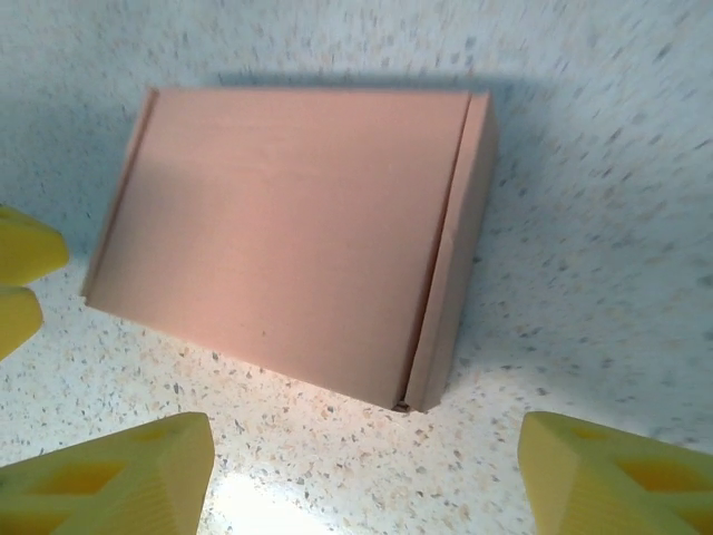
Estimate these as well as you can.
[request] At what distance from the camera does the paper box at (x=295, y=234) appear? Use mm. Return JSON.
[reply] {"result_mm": 151}
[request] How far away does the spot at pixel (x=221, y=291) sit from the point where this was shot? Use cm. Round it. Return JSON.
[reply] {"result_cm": 16}
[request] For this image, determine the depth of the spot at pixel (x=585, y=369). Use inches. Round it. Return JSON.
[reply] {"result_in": 6}
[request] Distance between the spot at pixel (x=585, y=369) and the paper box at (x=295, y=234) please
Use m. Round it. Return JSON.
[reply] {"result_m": 0.11}
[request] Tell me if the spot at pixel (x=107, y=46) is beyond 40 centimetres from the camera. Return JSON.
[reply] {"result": false}
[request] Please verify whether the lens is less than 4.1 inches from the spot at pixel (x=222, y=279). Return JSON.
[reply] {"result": false}
